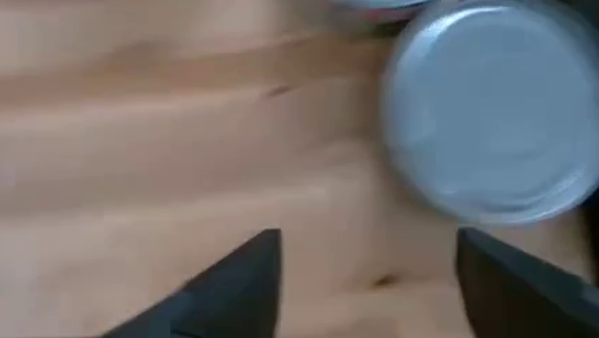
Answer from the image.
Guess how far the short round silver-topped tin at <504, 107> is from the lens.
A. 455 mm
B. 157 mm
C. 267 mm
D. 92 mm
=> B
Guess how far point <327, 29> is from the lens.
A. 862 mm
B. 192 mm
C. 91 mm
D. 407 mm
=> B
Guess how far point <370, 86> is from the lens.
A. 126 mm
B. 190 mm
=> B
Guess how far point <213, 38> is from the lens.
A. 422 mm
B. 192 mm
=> B
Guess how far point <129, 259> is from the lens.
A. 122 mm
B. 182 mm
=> B
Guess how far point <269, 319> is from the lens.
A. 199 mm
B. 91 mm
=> B
